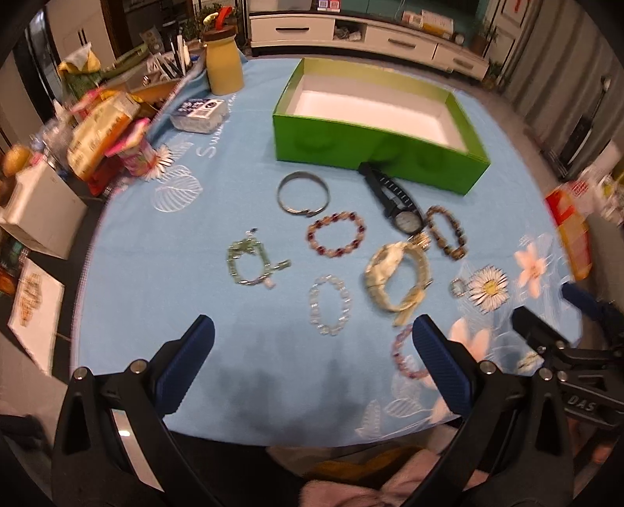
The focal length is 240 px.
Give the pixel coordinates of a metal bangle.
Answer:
[303, 193]

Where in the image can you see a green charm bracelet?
(249, 264)

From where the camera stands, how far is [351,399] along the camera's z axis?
0.619ft

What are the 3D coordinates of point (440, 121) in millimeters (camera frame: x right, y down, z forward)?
(246, -248, 359)

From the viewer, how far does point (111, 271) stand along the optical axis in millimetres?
220

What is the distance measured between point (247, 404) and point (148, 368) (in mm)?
153

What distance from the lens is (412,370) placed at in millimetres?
201

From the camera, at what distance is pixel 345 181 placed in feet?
0.944

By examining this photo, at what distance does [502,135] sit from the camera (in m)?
0.399

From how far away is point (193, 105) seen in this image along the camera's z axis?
30.4cm

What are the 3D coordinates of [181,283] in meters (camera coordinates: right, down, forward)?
(-0.136, 0.032, 0.224)

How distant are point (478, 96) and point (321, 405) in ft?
8.229

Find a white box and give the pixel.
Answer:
(38, 210)

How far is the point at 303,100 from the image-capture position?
35.9 centimetres

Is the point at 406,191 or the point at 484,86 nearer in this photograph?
the point at 406,191

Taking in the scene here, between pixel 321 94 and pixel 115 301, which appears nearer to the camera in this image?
pixel 115 301

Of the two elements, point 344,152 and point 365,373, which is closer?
point 365,373

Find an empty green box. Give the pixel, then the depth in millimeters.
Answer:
[375,136], 238 millimeters

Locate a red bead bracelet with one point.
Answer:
(336, 239)

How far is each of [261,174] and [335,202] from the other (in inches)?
3.93

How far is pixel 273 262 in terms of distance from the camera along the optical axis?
0.239 m

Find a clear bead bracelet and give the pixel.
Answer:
[329, 305]

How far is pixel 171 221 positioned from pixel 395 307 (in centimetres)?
26.5
